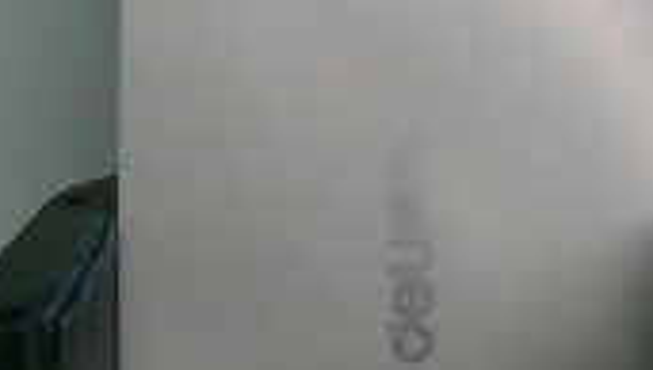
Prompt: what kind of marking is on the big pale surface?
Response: grey lettering running sideways

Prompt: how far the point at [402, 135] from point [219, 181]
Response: around 2.0 centimeters

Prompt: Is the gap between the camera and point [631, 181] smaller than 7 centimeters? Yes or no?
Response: no

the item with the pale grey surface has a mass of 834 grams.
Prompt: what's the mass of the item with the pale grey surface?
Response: 834 grams

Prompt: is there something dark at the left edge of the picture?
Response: yes, there's a dark object at the lower left.

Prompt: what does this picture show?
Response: a blurry close-up of a plain light grey surface with a sideways 'deli' logo on it, and a dark object partly visible on the left.

